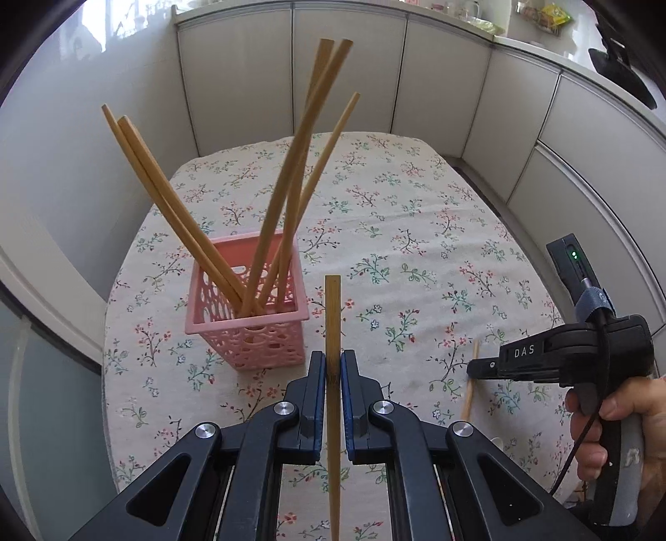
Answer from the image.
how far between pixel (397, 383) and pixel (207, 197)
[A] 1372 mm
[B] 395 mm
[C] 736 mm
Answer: [B]
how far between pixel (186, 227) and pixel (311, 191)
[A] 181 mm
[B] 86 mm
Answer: [B]
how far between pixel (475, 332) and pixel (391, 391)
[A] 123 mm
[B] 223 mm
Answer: [A]
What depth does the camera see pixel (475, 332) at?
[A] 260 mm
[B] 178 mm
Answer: [A]
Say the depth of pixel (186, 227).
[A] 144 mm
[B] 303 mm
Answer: [A]
